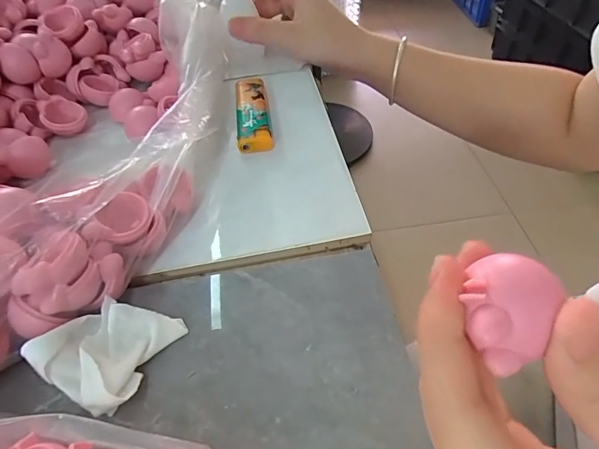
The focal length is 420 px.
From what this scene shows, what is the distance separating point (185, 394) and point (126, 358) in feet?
0.104

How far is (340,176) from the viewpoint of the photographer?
27.1 cm

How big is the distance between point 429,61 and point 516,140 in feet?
0.346

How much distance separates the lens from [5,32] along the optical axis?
1.014 feet

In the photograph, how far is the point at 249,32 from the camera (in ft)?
1.114

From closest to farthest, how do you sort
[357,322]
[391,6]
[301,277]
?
[357,322], [301,277], [391,6]

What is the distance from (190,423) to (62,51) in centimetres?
28.1

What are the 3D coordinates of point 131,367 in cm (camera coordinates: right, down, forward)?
(-7.5, 6.4, 19.2)

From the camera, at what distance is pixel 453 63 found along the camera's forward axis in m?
0.366

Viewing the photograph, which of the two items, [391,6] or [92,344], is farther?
[391,6]

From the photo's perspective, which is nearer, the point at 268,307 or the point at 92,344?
the point at 92,344

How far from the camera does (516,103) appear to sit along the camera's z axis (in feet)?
1.203

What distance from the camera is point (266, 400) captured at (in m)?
0.186

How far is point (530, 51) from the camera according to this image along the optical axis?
1.382 meters

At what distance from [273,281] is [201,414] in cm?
7.2

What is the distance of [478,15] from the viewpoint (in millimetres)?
2074

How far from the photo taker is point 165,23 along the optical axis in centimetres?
33.6

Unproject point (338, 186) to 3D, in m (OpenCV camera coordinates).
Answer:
(0.025, -0.024, 0.267)

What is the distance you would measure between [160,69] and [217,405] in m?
0.266

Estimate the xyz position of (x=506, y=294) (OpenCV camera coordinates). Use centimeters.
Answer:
(5.4, 1.8, 11.0)

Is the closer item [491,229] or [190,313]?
[190,313]

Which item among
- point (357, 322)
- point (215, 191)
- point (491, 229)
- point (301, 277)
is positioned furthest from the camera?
point (491, 229)

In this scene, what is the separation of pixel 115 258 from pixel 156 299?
30 mm
